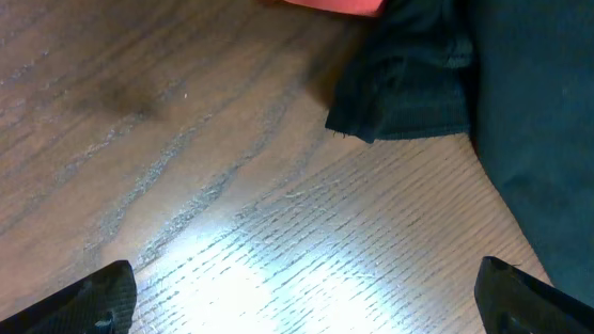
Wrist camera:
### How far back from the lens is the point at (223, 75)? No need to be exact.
15 centimetres.

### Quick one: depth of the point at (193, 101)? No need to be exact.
15 centimetres.

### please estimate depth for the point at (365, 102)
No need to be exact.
14 centimetres.

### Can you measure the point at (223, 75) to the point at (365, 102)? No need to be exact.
6 centimetres.

